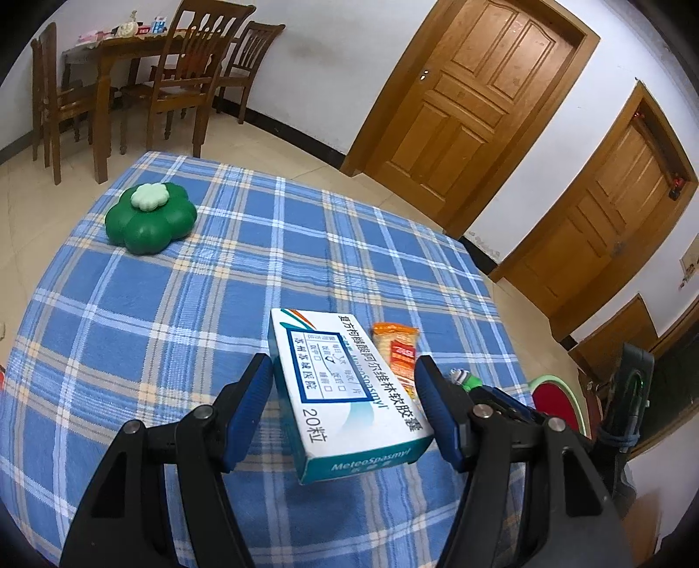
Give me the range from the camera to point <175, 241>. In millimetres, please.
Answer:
212 mm.
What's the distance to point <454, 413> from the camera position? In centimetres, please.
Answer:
7.6 cm.
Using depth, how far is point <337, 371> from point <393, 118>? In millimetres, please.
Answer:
2021 mm.
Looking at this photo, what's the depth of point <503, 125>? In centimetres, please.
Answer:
133.1 cm.
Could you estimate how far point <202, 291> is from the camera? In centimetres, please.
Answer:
19.6 cm.
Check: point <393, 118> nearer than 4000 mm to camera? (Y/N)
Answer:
Y.
